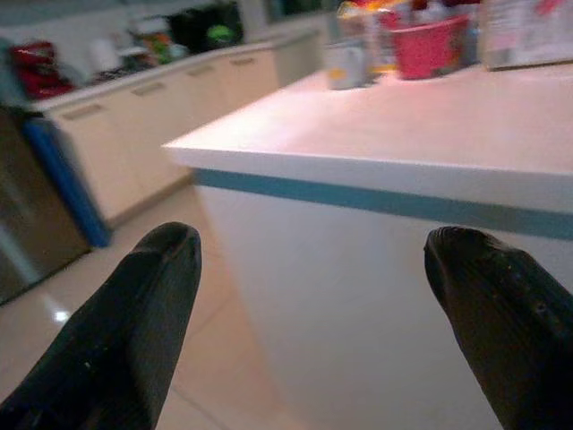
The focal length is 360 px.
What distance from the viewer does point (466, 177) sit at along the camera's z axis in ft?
0.931

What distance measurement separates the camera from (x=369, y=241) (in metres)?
0.396

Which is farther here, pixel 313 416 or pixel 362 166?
pixel 313 416

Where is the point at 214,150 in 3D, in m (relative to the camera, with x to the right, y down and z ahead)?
(-0.093, -0.078, 0.472)

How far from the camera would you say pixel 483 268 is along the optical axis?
7.4 centimetres

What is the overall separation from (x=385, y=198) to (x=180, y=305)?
0.957ft

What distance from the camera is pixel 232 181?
0.493 m

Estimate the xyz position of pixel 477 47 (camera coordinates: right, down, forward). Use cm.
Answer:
(30.7, -26.2, 58.2)

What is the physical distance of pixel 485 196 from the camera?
0.920ft

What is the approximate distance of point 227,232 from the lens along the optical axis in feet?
1.895

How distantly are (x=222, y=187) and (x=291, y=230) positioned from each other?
121mm

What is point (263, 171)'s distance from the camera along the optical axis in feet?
1.432

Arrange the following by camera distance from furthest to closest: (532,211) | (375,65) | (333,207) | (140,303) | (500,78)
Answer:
1. (375,65)
2. (500,78)
3. (333,207)
4. (532,211)
5. (140,303)

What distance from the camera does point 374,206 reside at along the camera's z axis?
0.363m

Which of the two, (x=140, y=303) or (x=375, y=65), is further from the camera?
(x=375, y=65)

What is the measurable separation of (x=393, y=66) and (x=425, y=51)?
0.496ft

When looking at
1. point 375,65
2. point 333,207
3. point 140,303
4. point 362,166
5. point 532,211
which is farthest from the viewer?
point 375,65

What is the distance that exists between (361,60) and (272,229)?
328mm

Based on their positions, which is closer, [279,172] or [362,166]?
[362,166]

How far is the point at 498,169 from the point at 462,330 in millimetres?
225

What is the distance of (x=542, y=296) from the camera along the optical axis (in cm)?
6.3

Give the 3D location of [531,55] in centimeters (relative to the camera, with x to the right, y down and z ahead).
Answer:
(33.3, -21.0, 49.3)

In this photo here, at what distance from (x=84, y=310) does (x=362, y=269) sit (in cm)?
39.0
